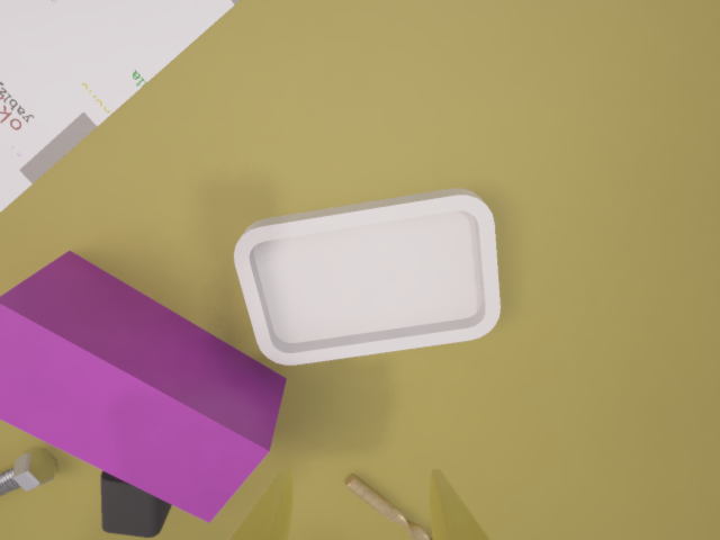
| closer one (the spot at (68, 530), the charger at (131, 509)) | the charger at (131, 509) |
| estimated depth of the spot at (152, 354) | 225 mm |
| estimated depth of the tray at (371, 277) | 248 mm |
| measured depth of the spot at (485, 324) | 246 mm |
| closer one (the block at (133, 386), the spot at (368, 386)) | the block at (133, 386) |
| the spot at (493, 507) camera depth | 309 mm |
| the spot at (129, 12) vs the spot at (388, 381) farther | the spot at (388, 381) |
| real distance the charger at (131, 509) to the block at (133, 386) | 94 mm |
